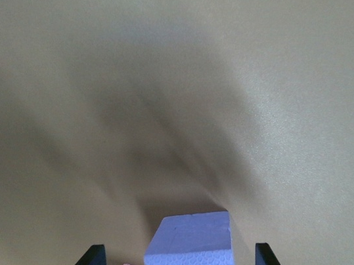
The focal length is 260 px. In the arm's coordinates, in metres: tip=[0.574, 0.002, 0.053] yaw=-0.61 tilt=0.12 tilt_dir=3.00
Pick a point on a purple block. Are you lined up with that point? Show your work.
Purple block: pixel (193, 260)
Going straight down, the gripper lands at: (181, 247)
Gap right in the picture ≈ 0.009 m
Gap up in the picture ≈ -0.004 m
Picture right, in the arm's axes = (cos(yaw), sin(yaw)) = (cos(-0.61), sin(-0.61)) = (0.820, -0.573)
Picture up, in the arm's axes = (-sin(yaw), cos(yaw)) = (0.573, 0.820)
Move = gap right · picture right + gap up · picture up = 0.009 · (0.820, -0.573) + (-0.004) · (0.573, 0.820) = (0.005, -0.008) m
Goal = tip + move = (0.574, 0.002) + (0.005, -0.008) = (0.579, -0.006) m
Distance to move = √(0.005² + (-0.008)²) = 0.009 m
Lined up (within 0.02 m)? 0.009 < 0.02, so yes
